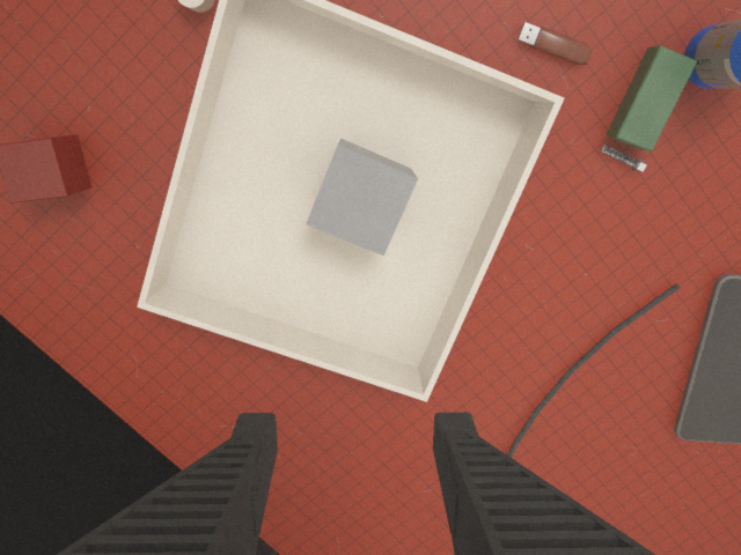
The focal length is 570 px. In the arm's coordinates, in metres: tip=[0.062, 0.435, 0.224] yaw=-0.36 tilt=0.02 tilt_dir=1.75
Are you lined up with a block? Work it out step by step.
Block: pixel (362, 197)
Going straight down, the gripper lands at: (359, 206)
Offset right in the picture ≈ 0.002 m
Offset up in the picture ≈ 0.006 m
Picture right, in the arm's axes = (cos(yaw), sin(yaw)) = (cos(-0.36), sin(-0.36)) = (0.936, -0.352)
Picture up, in the arm's axes = (-sin(yaw), cos(yaw)) = (0.352, 0.936)
Move = offset right × picture right + offset up × picture up = 0.002 × (0.936, -0.352) + 0.006 × (0.352, 0.936) = (0.004, 0.005) m
New position = tip + move = (0.062, 0.435) + (0.004, 0.005) = (0.066, 0.440) m
Length of the move = √(0.004² + 0.005²) = 0.006 m
Lined up (within 0.02 m)? 0.006 < 0.02, so yes
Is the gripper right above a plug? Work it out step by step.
Plug: pixel (555, 44)
Going straight down, the gripper lands at: (359, 206)
Offset right in the picture ≈ 0.138 m
Offset up in the picture ≈ 0.107 m
Picture right, in the arm's axes = (cos(yaw), sin(yaw)) = (cos(-0.36), sin(-0.36)) = (0.936, -0.352)
Picture up, in the arm's axes = (-sin(yaw), cos(yaw)) = (0.352, 0.936)
Move = offset right × picture right + offset up × picture up = 0.138 × (0.936, -0.352) + 0.107 × (0.352, 0.936) = (0.167, 0.052) m
New position = tip + move = (0.062, 0.435) + (0.167, 0.052) = (0.229, 0.487) m
Length of the move = √(0.167² + 0.052²) = 0.175 m
Lined up (within 0.02 m)? 0.175 ≥ 0.02, so no
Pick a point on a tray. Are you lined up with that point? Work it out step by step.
Tray: pixel (278, 164)
Going straight down, the gripper lands at: (359, 206)
Offset right in the picture ≈ -0.062 m
Offset up in the picture ≈ 0.020 m
Picture right, in the arm's axes = (cos(yaw), sin(yaw)) = (cos(-0.36), sin(-0.36)) = (0.936, -0.352)
Picture up, in the arm's axes = (-sin(yaw), cos(yaw)) = (0.352, 0.936)
Move = offset right × picture right + offset up × picture up = -0.062 × (0.936, -0.352) + 0.020 × (0.352, 0.936) = (-0.051, 0.041) m
New position = tip + move = (0.062, 0.435) + (-0.051, 0.041) = (0.011, 0.476) m
Length of the move = √((-0.051)² + 0.041²) = 0.065 m
Lined up (within 0.02 m)? 0.065 ≥ 0.02, so no
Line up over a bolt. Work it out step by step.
Bolt: pixel (625, 158)
Going straight down, the gripper lands at: (359, 206)
Offset right in the picture ≈ 0.201 m
Offset up in the picture ≈ 0.028 m
Picture right, in the arm's axes = (cos(yaw), sin(yaw)) = (cos(-0.36), sin(-0.36)) = (0.936, -0.352)
Picture up, in the arm's axes = (-sin(yaw), cos(yaw)) = (0.352, 0.936)
Move = offset right × picture right + offset up × picture up = 0.201 × (0.936, -0.352) + 0.028 × (0.352, 0.936) = (0.198, -0.045) m
New position = tip + move = (0.062, 0.435) + (0.198, -0.045) = (0.260, 0.390) m
Length of the move = √(0.198² + (-0.045)²) = 0.203 m
Lined up already (within 0.02 m)? 0.203 ≥ 0.02, so no
